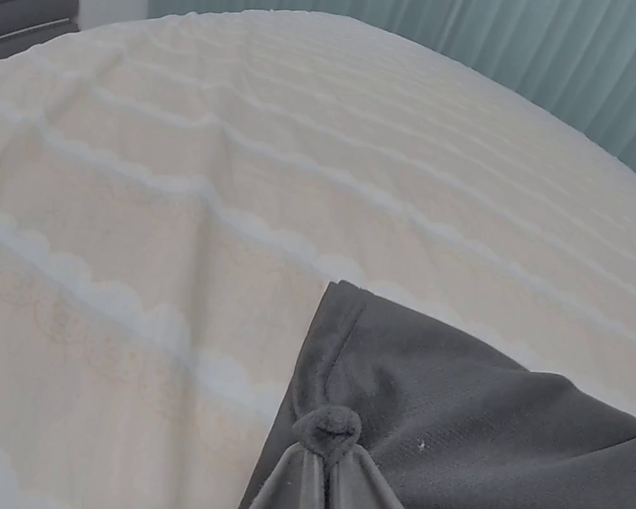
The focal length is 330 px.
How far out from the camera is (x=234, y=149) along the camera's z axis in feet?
0.700

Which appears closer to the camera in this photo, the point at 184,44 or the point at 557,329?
the point at 557,329

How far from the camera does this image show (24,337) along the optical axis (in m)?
0.095

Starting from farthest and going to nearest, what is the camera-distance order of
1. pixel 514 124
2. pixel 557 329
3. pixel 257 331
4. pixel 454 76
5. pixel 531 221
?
pixel 454 76 > pixel 514 124 > pixel 531 221 > pixel 557 329 > pixel 257 331

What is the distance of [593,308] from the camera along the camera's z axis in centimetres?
21.0

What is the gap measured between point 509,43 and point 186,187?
5.137 ft

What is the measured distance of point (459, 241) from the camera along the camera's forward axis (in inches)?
8.48

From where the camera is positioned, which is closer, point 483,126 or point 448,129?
point 448,129

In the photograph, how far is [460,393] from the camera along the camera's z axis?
0.407 ft

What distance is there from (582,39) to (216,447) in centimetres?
172.2

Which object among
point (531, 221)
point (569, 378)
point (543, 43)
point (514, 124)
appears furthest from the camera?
point (543, 43)

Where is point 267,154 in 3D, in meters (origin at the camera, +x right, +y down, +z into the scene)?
(-0.035, -0.068, 0.220)

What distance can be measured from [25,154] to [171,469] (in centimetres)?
20.0

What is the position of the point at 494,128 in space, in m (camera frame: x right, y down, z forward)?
(0.278, -0.204, 0.472)

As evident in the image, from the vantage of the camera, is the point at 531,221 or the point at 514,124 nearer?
the point at 531,221

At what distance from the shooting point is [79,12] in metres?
1.287

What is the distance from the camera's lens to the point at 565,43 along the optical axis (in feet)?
3.406

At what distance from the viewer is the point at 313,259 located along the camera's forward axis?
0.535 ft

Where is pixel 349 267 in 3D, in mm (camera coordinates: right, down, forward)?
(16, 6, 168)

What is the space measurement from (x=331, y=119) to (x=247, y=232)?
0.182 meters

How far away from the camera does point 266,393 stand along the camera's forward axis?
4.37 inches

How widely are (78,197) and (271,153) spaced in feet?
0.405

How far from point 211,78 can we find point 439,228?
9.89 inches
